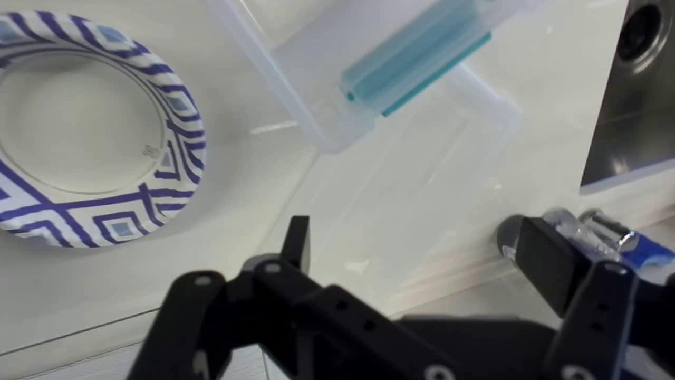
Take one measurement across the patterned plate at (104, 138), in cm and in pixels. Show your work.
Physical size ≈ 14.7 cm
Opposite edges: (102, 26), (102, 245)
Size in pixels = 245 - 26 = 219 px
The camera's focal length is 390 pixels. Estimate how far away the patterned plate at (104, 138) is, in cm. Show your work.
Distance from the camera = focal length * physical size / size in pixels = 390 * 14.7 / 219 = 26.2 cm
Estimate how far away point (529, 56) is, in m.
0.364
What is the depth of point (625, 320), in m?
0.087
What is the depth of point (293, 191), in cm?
35.2
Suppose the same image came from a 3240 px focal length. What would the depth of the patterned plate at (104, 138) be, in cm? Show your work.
Distance from the camera = focal length * physical size / size in pixels = 3240 * 14.7 / 219 = 217.5 cm
